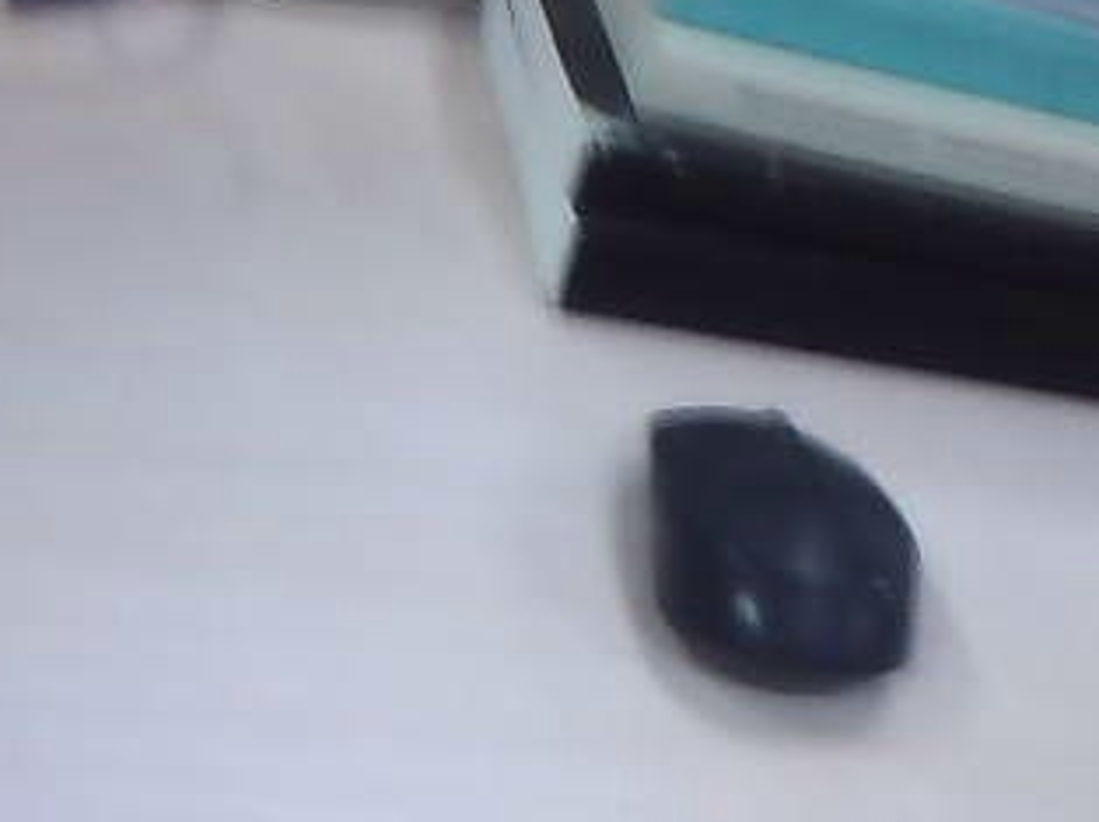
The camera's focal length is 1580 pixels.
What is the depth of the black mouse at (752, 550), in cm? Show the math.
True span ≈ 6.1 cm
Edges: (649, 550), (918, 550)
Span in the image = 918 − 649 = 269 px
Distance = focal length × true span / span in the image = 1580 × 6.1 / 269 = 35.8 cm
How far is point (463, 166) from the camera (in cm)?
51.1
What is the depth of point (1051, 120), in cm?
49.8
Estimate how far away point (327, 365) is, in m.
0.40
